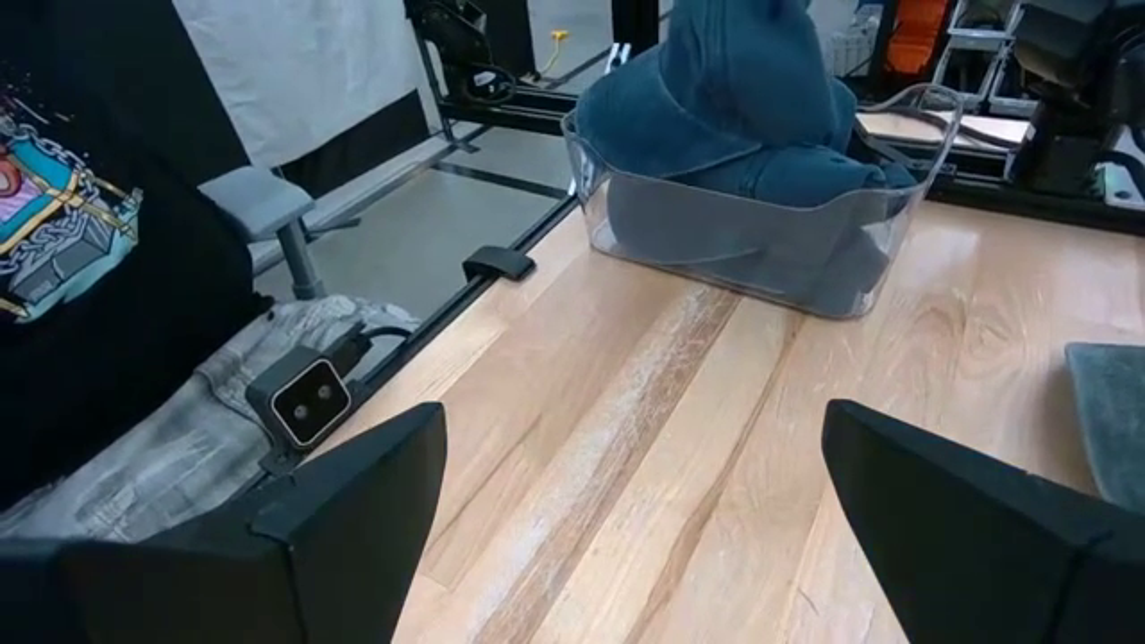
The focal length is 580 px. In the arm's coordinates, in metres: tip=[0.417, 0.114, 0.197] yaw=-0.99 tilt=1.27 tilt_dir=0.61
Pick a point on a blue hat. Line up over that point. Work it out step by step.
Blue hat: at (743, 99)
Where the gripper would land: below the image
Gap right in the image ≈ 0.086 m
Gap up in the image ≈ 0.273 m
Image right, in the arm's axes = (cos(yaw), sin(yaw)) = (cos(-0.99), sin(-0.99)) = (0.549, -0.836)
Image up, in the arm's axes = (-sin(yaw), cos(yaw)) = (0.836, 0.549)
Move = gap right · image right + gap up · image up = 0.086 · (0.549, -0.836) + 0.273 · (0.836, 0.549) = (0.275, 0.078) m
Goal = tip + move = (0.417, 0.114) + (0.275, 0.078) = (0.692, 0.192) m
Distance to move = √(0.275² + 0.078²) = 0.286 m
Lined up before moving (within 0.02 m)? 0.286 ≥ 0.02, so no
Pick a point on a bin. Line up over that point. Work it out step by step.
Bin: at (752, 233)
Where the gripper would land: below the image
Gap right in the image ≈ 0.095 m
Gap up in the image ≈ 0.264 m
Image right, in the arm's axes = (cos(yaw), sin(yaw)) = (cos(-0.99), sin(-0.99)) = (0.549, -0.836)
Image up, in the arm's axes = (-sin(yaw), cos(yaw)) = (0.836, 0.549)
Move = gap right · image right + gap up · image up = 0.095 · (0.549, -0.836) + 0.264 · (0.836, 0.549) = (0.273, 0.066) m
Goal = tip + move = (0.417, 0.114) + (0.273, 0.066) = (0.690, 0.180) m
Distance to move = √(0.273² + 0.066²) = 0.281 m
Lined up before moving (within 0.02 m)? 0.281 ≥ 0.02, so no
